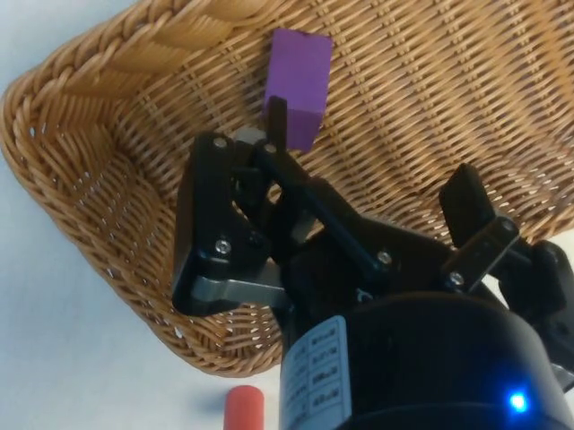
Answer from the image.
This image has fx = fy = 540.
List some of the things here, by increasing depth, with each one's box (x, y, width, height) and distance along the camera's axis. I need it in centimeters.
1. purple block: [265, 29, 68, 122]; 25.8 cm
2. brown wicker basket: [0, 0, 574, 376]; 28.5 cm
3. red cylinder: [223, 385, 42, 45]; 38.9 cm

